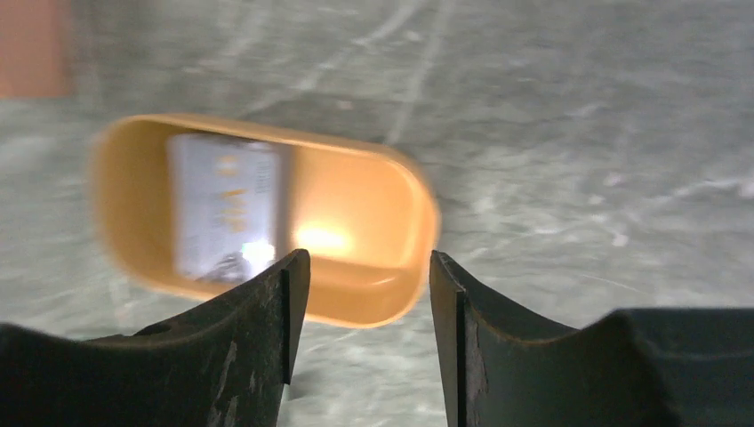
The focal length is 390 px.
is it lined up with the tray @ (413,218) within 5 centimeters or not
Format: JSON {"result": false}
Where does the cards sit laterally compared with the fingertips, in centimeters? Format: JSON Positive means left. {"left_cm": 8.7}
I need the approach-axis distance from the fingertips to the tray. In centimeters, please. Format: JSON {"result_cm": 7.2}
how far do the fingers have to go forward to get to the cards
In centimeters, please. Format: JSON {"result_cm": 6.3}
